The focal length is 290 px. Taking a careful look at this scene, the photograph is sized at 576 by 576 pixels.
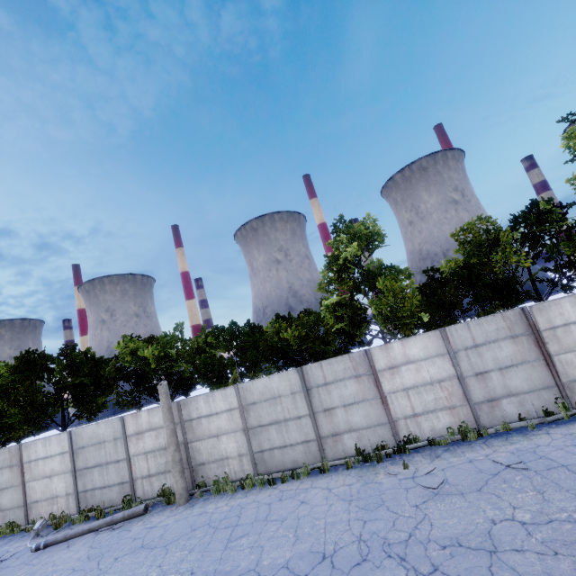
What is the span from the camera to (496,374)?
10.4 meters

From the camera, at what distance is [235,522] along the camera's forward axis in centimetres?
889

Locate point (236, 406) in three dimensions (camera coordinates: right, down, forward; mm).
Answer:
(-2219, 5076, 12352)

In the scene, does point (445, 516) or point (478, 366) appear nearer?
point (445, 516)

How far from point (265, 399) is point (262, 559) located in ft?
18.1

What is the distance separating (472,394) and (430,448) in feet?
8.22

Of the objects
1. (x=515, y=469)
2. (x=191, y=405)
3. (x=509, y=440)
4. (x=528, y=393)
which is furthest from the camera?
(x=191, y=405)

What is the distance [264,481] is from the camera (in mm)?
10867

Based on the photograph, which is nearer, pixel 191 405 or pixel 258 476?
pixel 258 476

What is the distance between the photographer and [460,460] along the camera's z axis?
345 inches

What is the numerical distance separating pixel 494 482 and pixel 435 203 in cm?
8289

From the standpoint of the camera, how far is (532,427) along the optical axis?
9.34m

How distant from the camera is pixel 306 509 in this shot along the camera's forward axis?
8.47 m

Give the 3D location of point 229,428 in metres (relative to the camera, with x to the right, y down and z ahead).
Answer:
(-2.47, 6.00, 12.27)

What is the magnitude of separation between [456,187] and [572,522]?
288ft

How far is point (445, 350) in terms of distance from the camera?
36.0 ft

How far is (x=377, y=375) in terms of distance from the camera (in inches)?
448

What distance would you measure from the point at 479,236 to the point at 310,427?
14954 mm

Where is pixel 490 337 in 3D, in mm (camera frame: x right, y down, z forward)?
(7454, 1843, 10625)

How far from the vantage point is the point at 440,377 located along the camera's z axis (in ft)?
35.6

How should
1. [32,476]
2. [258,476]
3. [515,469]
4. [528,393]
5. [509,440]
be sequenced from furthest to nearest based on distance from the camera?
[32,476] → [258,476] → [528,393] → [509,440] → [515,469]

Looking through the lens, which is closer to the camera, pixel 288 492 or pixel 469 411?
pixel 288 492

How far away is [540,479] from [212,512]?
968cm
